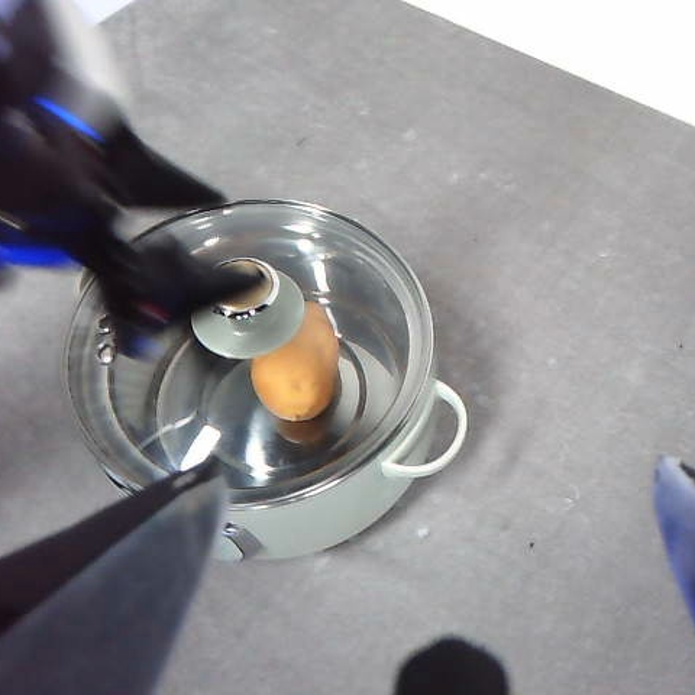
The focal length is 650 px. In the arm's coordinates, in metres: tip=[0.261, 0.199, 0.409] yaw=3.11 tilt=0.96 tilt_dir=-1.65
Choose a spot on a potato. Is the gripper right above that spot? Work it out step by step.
Potato: at (293, 377)
Going straight down, the gripper lands at: (396, 691)
Gap right in the image ≈ -0.087 m
Gap up in the image ≈ 0.189 m
Image right, in the arm's axes = (cos(yaw), sin(yaw)) = (cos(3.11), sin(3.11)) = (-1.000, 0.032)
Image up, in the arm's axes = (-sin(yaw), cos(yaw)) = (-0.032, -1.000)
Move = gap right * image right + gap up * image up = -0.087 * (-1.000, 0.032) + 0.189 * (-0.032, -1.000) = (0.081, -0.192) m
Target = tip + move = (0.261, 0.199) + (0.081, -0.192) = (0.342, 0.007) m
Length of the move = sqrt(0.081^2 + (-0.192)^2) = 0.208 m
Lined up (within 0.02 m)? 0.208 >= 0.02, so no
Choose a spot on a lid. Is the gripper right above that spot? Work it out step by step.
Lid: at (164, 413)
Going straight down, the gripper lands at: (396, 691)
Gap right in the image ≈ -0.191 m
Gap up in the image ≈ 0.185 m
Image right, in the arm's axes = (cos(yaw), sin(yaw)) = (cos(3.11), sin(3.11)) = (-1.000, 0.032)
Image up, in the arm's axes = (-sin(yaw), cos(yaw)) = (-0.032, -1.000)
Move = gap right * image right + gap up * image up = -0.191 * (-1.000, 0.032) + 0.185 * (-0.032, -1.000) = (0.185, -0.191) m
Target = tip + move = (0.261, 0.199) + (0.185, -0.191) = (0.446, 0.008) m
Length of the move = sqrt(0.185^2 + (-0.191)^2) = 0.266 m
Lined up (within 0.02 m)? 0.266 >= 0.02, so no
